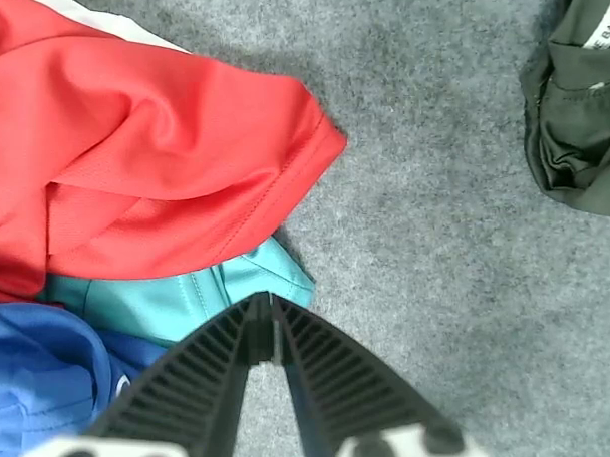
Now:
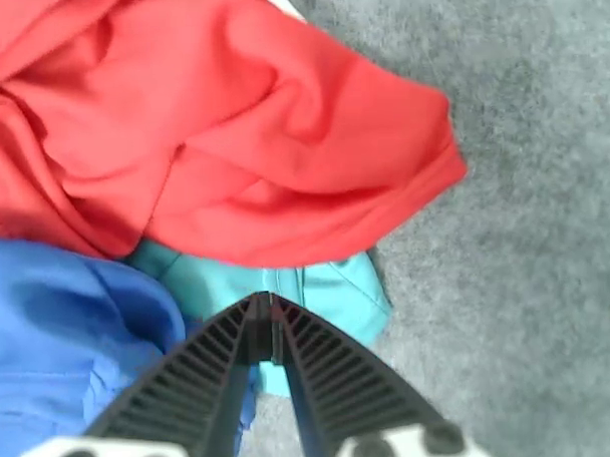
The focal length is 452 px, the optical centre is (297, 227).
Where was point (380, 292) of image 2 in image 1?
[297, 271]
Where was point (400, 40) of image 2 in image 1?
[258, 34]
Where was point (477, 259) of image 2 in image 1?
[380, 220]
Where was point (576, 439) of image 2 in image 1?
[517, 366]
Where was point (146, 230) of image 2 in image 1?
[49, 266]
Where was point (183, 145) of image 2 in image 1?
[54, 184]
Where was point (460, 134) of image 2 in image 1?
[334, 109]
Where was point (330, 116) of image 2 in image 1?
[195, 124]
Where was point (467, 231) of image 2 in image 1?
[365, 197]
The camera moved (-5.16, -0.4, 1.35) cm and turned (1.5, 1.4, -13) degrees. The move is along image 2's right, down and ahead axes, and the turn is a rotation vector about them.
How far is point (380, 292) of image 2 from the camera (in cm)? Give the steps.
Same point in image 1: (297, 271)
Lens distortion: small
Without the rotation = (297, 271) rotated by (-1.5, -1.4, 13) degrees = (275, 281)
Shift in x = 275 - 380 = -105 px
Pixels from centre = 275 - 297 = -22 px
Depth = (focal length · move right - pixels from centre · move ahead) / shift = (452 · (-5.16) - (-22) · 1.35) / (-105) = (-2332.32 - (-29.7)) / (-105) = -2302.62 / (-105) = 21.9 cm
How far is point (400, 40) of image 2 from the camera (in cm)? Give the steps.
Same point in image 1: (258, 34)
Lens distortion: small
Without the rotation = (258, 34) rotated by (-1.5, -1.4, 13) degrees = (290, 43)
Shift in x = 290 - 400 = -110 px
Pixels from centre = 290 - 297 = -7 px
Depth = (focal length · move right - pixels from centre · move ahead) / shift = (452 · (-5.16) - (-7) · 1.35) / (-110) = (-2332.32 - (-9.45)) / (-110) = -2322.87 / (-110) = 21.1 cm
